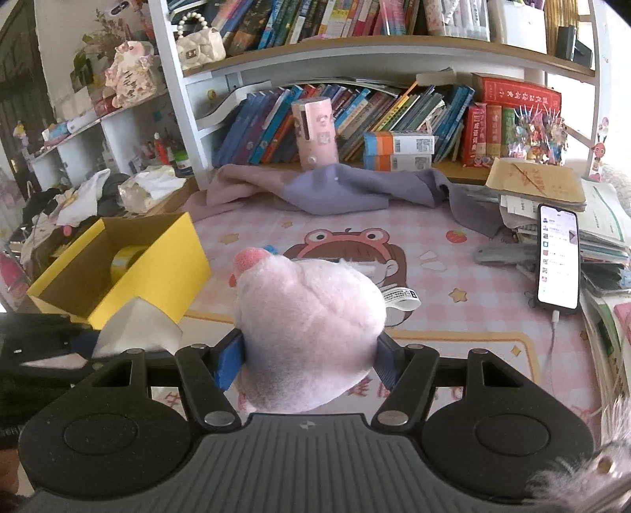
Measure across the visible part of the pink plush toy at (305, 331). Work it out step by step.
True span: about 5.8 cm
Edges: (241, 331), (382, 331)
Apparent span = 382 - 241 = 141 px
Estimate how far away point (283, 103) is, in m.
0.599
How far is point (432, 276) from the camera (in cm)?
38.1
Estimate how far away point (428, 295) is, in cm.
35.8
